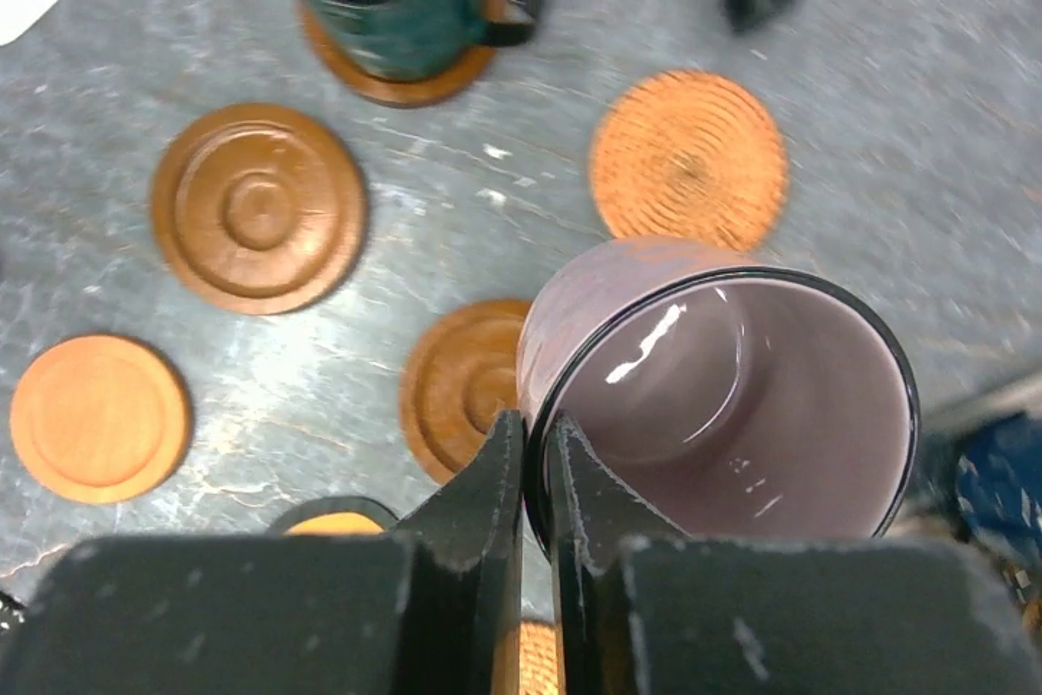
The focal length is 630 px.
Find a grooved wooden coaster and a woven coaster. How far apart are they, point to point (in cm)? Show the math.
Grooved wooden coaster: pixel (460, 380), depth ≈ 33.4 cm
Woven coaster: pixel (688, 157), depth ≈ 33.7 cm
Gap across the image ≈ 17.1 cm
Depth gap = 33.7 − 33.4 = 0.3 cm
Total distance = √(gap across the image² + depth gap²) = √(17.1² + 0.3²) = 17.1 cm
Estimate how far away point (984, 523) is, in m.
0.331
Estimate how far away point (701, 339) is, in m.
0.191
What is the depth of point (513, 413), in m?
0.139
